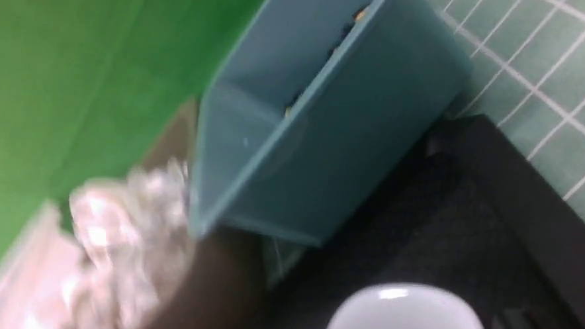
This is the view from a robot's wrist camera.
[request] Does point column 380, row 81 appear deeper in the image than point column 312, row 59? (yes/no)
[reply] No.
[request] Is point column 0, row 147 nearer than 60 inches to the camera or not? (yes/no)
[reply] Yes.
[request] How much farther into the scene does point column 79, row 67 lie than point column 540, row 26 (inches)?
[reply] 10.5 inches.
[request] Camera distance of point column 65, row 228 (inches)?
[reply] 27.4 inches.
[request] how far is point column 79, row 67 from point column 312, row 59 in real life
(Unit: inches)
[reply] 9.3 inches.
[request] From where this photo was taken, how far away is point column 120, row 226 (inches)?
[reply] 20.3 inches.
